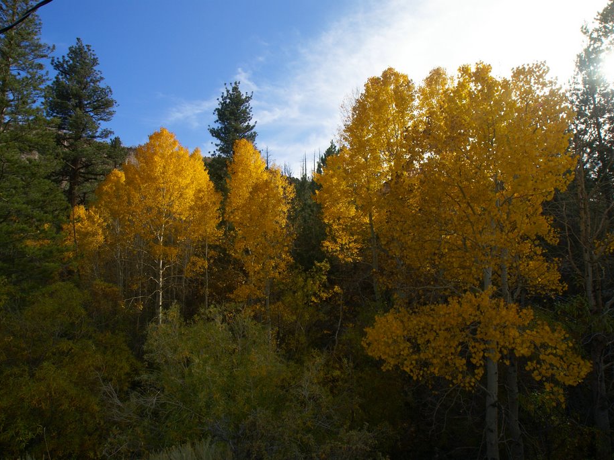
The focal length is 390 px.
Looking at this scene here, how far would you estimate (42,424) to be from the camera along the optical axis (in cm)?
1152

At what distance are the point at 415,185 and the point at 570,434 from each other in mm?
5684

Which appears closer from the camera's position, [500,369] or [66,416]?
[500,369]

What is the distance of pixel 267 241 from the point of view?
562 inches

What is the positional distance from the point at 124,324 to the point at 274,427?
1227 cm

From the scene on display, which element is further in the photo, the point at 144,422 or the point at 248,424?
the point at 144,422

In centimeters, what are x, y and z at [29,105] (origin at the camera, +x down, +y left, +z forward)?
(-484, 1077, 1511)

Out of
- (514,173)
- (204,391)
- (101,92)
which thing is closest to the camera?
(514,173)

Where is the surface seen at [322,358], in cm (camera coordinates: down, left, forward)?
(348, -42, 1047)

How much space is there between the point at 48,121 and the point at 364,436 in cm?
1644

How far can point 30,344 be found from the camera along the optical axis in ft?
43.2

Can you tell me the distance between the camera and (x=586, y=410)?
28.6ft

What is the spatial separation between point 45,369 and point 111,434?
4551mm

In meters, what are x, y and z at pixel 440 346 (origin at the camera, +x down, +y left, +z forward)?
(2.05, -2.35, 6.77)

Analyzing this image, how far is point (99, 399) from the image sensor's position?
12301mm

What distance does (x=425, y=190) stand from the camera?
286 inches

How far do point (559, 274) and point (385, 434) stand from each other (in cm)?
540

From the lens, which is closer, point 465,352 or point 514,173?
point 514,173

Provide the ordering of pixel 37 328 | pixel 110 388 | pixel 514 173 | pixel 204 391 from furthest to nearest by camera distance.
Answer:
pixel 37 328, pixel 110 388, pixel 204 391, pixel 514 173

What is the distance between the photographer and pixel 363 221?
1269 centimetres

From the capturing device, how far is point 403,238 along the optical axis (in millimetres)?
7459

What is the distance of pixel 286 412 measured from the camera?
8.11m

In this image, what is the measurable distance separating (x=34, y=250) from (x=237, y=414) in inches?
400
